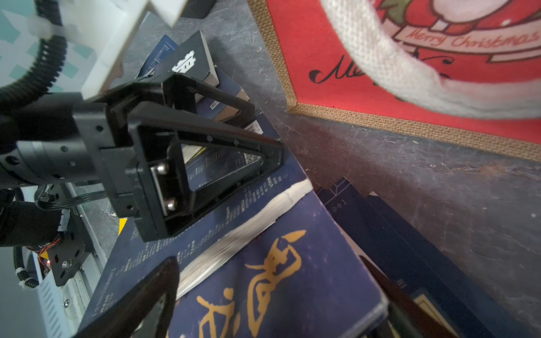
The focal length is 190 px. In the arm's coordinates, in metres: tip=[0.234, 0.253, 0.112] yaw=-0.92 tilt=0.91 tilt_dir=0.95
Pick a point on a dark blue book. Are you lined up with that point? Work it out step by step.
Dark blue book: at (401, 262)
Going straight down, the gripper lands at: (267, 272)
Error right in the picture ≈ 0.071 m
Error up in the picture ≈ 0.002 m
Picture right, in the arm's axes = (cos(yaw), sin(yaw)) = (cos(-0.92), sin(-0.92)) = (0.606, -0.796)
Picture up, in the arm's axes = (-sin(yaw), cos(yaw)) = (0.796, 0.606)
Move = error right · picture right + error up · picture up = 0.071 · (0.606, -0.796) + 0.002 · (0.796, 0.606) = (0.045, -0.055) m
Target = tip + move = (0.234, 0.253) + (0.045, -0.055) = (0.279, 0.198) m
Distance to move = √(0.045² + (-0.055)²) = 0.071 m
Lined up (within 0.02 m)? 0.071 ≥ 0.02, so no
